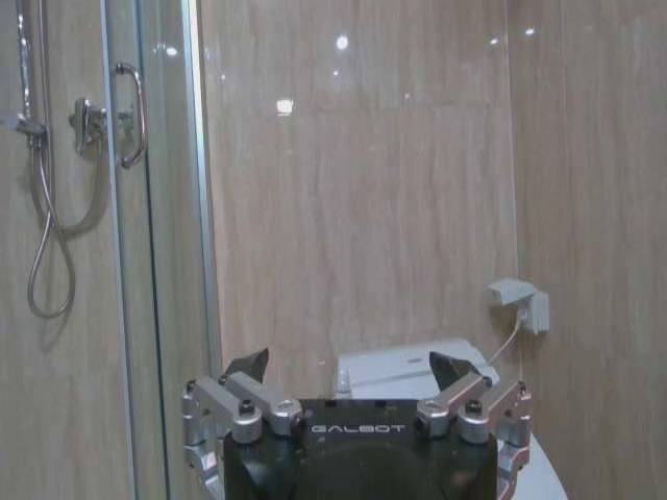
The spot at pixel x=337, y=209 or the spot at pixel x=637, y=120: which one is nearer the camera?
the spot at pixel x=637, y=120
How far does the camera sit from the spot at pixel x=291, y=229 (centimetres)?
110.5 centimeters
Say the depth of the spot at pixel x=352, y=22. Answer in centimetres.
112.8 centimeters
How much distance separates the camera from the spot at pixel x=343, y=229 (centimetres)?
111.8 centimeters
